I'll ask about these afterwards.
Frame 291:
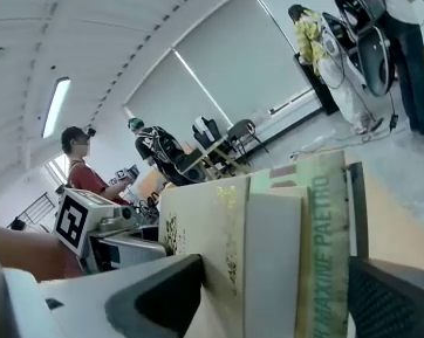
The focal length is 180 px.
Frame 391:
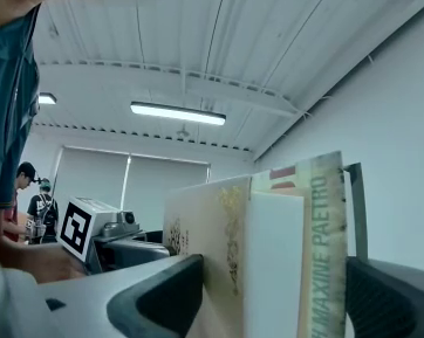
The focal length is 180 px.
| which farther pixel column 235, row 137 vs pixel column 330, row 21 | pixel column 235, row 137 |
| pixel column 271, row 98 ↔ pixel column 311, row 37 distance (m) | 0.93 |
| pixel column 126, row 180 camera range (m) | 3.84 |
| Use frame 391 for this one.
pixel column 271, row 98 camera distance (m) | 2.12 |
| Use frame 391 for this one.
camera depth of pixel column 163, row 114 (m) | 2.24 |
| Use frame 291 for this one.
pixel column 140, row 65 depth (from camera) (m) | 3.39 |
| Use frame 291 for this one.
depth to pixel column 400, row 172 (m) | 0.69 |
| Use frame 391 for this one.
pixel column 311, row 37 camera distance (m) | 1.25 |
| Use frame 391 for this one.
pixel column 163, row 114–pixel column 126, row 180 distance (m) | 2.18 |
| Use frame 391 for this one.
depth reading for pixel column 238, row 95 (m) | 2.08 |
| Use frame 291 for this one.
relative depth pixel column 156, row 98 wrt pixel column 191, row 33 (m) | 0.85 |
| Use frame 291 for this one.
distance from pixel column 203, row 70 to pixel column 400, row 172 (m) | 3.41 |
